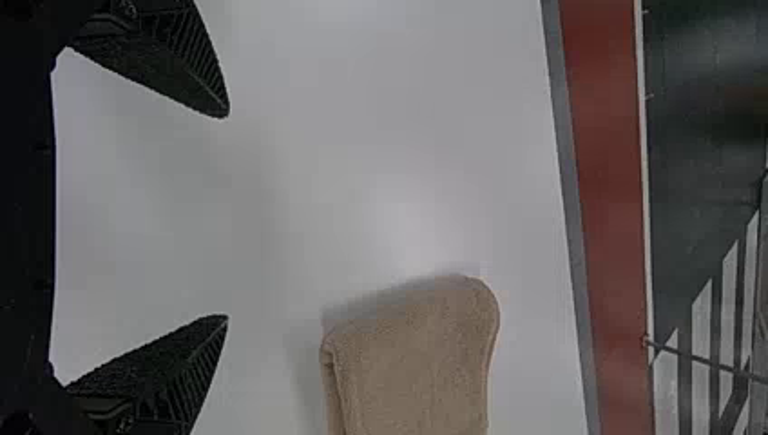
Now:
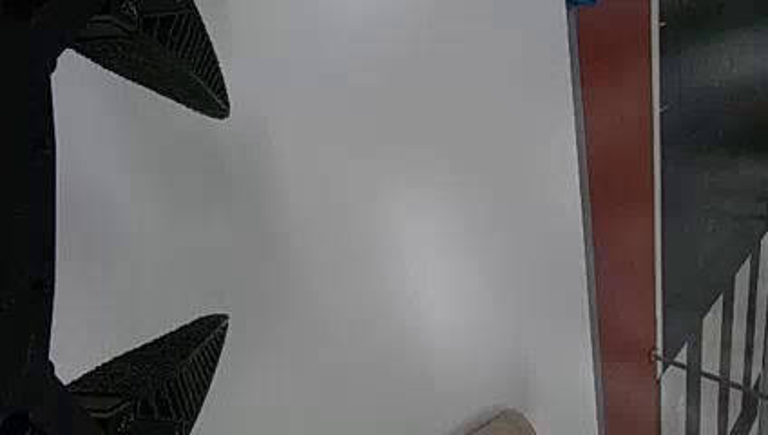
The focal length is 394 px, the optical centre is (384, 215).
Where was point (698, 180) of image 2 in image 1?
[685, 166]
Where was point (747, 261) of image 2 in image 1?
[734, 247]
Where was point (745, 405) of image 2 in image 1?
[735, 387]
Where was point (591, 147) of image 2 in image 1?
[578, 135]
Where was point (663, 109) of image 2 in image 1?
[649, 97]
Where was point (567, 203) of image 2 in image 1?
[543, 179]
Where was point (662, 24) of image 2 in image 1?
[645, 11]
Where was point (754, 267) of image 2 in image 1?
[741, 253]
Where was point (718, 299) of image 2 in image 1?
[706, 285]
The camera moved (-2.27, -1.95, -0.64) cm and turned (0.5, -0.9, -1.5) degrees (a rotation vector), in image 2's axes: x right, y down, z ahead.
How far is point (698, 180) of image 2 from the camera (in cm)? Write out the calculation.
Same point in image 1: (685, 166)
Lens distortion: small
With the camera's turn undone = (685, 166) rotated by (-0.5, 0.9, 1.5) degrees = (696, 177)
Disparity in y = 177 - 180 = -3 px, too small to triangulate
Depth ≈ 306.5 cm
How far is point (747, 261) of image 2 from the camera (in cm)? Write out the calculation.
Same point in image 1: (734, 247)
Lens distortion: small
With the camera's turn undone = (734, 247) rotated by (-0.5, 0.9, 1.5) degrees = (745, 260)
Disparity in x = 745 - 747 = -2 px, too small to triangulate
Depth ≈ 421.1 cm
